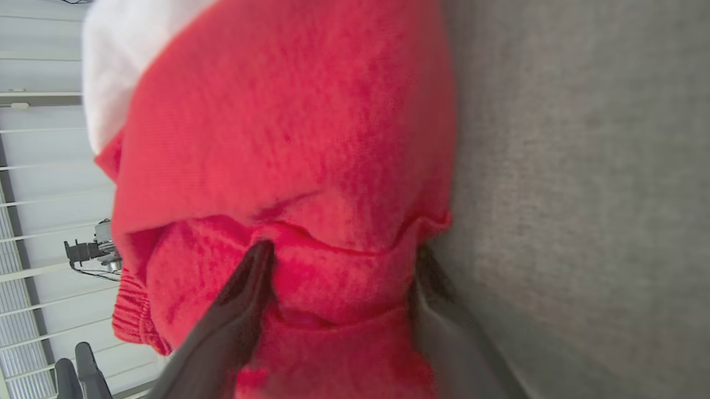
Query: please estimate depth for the surface at (88, 300)
(in centimeters)
Result: Approx. 180 centimeters
Query: What's the z-distance of the surface at (10, 315) from the camera in centimeters?
Result: Approx. 159 centimeters
Query: What depth does the camera see the surface at (49, 54) at in centimeters?
Result: Approx. 162 centimeters
Query: What's the length of the vector from the surface at (59, 202) to the surface at (33, 4) in centimeters?
Result: Approx. 90 centimeters
Query: Is the surface at (11, 139) out past 67 centimeters from the camera?
Result: Yes
Query: The surface at (59, 299) — depth in centimeters?
Result: Approx. 173 centimeters
